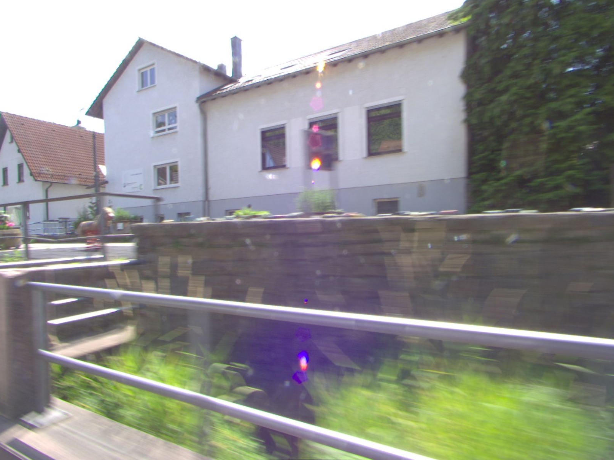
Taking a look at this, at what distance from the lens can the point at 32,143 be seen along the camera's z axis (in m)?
27.0

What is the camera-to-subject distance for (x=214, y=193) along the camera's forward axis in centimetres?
1830

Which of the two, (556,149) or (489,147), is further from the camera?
(489,147)

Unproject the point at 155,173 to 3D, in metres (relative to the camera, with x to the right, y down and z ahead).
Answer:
(-8.15, -2.95, 20.34)

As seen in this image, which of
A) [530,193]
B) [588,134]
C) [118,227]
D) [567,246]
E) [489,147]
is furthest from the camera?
[118,227]

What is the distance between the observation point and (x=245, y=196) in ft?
56.6

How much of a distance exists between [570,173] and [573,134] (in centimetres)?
91

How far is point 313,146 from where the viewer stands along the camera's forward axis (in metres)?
5.06

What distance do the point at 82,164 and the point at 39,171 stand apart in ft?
12.2

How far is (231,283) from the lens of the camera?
422 centimetres

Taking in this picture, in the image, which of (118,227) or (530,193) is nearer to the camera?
(530,193)

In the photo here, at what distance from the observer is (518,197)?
1046cm

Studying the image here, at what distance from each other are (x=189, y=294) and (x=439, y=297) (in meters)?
2.73

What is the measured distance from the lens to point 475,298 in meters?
3.85

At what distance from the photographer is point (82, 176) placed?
27543 mm

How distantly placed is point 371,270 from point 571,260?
199 cm

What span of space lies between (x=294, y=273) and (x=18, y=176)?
3202cm

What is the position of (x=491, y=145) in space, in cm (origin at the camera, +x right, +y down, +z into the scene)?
(562, -247, 1151)

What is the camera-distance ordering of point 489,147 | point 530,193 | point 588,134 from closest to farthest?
point 588,134 → point 530,193 → point 489,147

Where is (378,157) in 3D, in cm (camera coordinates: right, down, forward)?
(260, -254, 1386)

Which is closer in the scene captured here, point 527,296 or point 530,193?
point 527,296

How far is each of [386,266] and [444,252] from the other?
62 cm

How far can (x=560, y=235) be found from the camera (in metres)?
3.81
